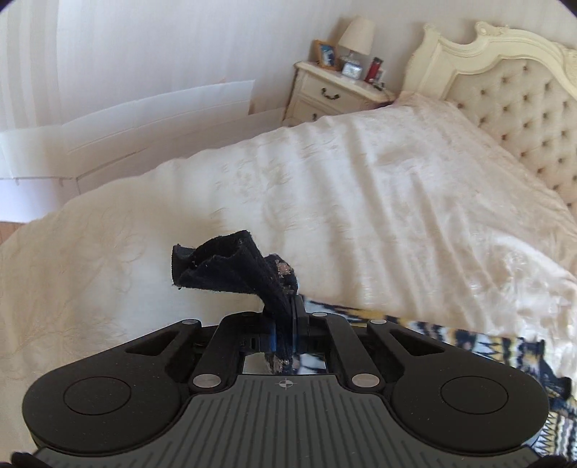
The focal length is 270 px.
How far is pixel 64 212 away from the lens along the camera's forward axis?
184 mm

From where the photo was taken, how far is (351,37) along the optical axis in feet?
3.665

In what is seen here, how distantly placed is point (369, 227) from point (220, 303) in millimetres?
202

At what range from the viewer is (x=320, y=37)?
1150 mm

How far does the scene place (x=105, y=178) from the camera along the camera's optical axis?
31.79 inches

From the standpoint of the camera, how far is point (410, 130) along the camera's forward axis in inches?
26.31

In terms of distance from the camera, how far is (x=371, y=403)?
0.052 m

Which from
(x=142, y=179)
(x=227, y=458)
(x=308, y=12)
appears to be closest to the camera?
(x=227, y=458)

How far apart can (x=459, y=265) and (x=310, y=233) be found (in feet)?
0.846

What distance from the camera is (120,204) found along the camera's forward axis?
0.207 meters

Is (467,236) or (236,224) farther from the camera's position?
(467,236)

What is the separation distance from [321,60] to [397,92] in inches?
19.42

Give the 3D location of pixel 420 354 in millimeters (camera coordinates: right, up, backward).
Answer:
(42, -37, -75)

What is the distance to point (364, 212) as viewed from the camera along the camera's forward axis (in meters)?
0.334

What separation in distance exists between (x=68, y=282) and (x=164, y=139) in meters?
0.963

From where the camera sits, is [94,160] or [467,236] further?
[94,160]

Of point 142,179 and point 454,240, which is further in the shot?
point 454,240

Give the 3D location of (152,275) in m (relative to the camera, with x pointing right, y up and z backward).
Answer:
(-0.108, -0.027, -0.188)

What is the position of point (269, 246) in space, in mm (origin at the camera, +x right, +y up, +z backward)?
(-21, -5, -247)

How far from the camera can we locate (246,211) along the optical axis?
10.24 inches

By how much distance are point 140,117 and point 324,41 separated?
3.434 feet

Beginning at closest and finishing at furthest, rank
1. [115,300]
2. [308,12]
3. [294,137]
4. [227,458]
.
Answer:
[227,458] → [115,300] → [294,137] → [308,12]

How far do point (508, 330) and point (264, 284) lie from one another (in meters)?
0.417
